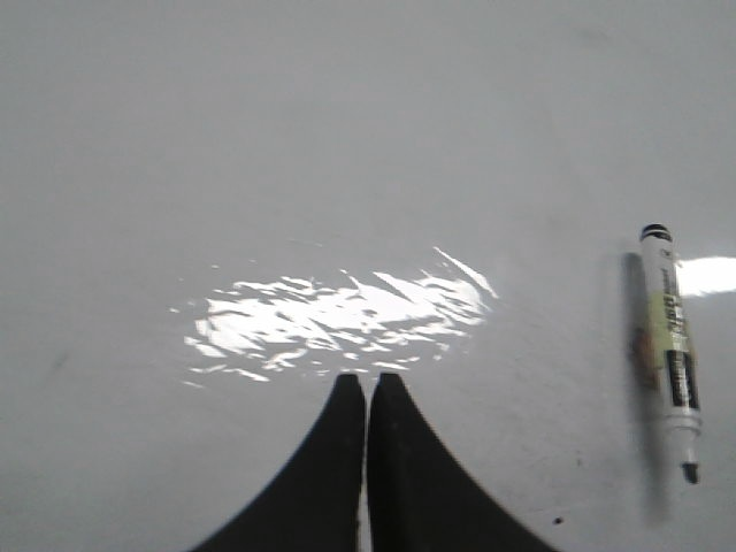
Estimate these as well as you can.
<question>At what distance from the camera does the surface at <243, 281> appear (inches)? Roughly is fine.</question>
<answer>Somewhere near 10 in.</answer>
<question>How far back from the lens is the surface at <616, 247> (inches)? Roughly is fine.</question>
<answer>Close to 12 in.</answer>
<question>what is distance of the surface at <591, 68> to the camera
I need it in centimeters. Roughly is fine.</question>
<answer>39 cm or so.</answer>
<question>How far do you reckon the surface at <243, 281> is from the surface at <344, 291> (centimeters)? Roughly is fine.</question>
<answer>Somewhere around 5 cm.</answer>
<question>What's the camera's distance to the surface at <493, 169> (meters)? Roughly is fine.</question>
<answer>About 0.32 m from the camera.</answer>
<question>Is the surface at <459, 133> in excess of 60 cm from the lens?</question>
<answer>nope</answer>
